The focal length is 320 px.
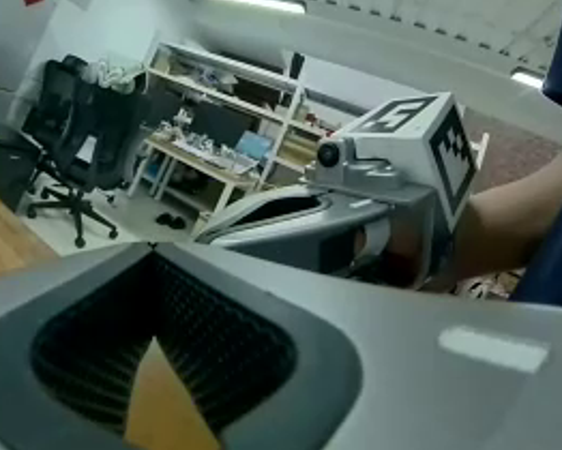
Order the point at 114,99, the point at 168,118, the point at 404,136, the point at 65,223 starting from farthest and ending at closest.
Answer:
the point at 168,118 > the point at 65,223 > the point at 114,99 > the point at 404,136

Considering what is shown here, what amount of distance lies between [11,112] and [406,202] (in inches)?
111.80

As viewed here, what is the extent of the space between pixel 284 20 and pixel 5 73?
3430 millimetres

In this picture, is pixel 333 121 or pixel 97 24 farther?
pixel 333 121

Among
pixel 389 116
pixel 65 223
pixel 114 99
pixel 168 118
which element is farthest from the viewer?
pixel 168 118

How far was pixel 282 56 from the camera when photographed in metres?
4.218

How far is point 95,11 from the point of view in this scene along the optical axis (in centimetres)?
217.3

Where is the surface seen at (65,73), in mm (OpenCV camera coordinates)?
(-1710, -1149, 2025)

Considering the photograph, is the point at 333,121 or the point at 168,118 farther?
the point at 333,121

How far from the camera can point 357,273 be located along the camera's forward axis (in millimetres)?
206

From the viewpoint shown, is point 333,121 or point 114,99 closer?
point 114,99

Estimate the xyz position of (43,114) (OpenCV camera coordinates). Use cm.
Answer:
(-184.8, -77.0, 200.9)

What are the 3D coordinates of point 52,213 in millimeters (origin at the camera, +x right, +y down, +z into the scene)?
(-1480, 27, 1868)

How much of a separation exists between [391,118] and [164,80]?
403.2cm

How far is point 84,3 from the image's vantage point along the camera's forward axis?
200.8 centimetres

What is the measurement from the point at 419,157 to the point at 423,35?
3887 mm

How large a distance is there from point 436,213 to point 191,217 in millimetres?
3515

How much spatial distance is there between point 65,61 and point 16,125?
0.729 metres

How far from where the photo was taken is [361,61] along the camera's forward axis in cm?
380.1

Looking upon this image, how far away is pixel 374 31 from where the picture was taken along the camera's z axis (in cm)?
326.4

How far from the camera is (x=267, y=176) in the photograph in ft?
11.956

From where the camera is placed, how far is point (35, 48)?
149.9 cm

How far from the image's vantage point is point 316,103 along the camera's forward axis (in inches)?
143.14
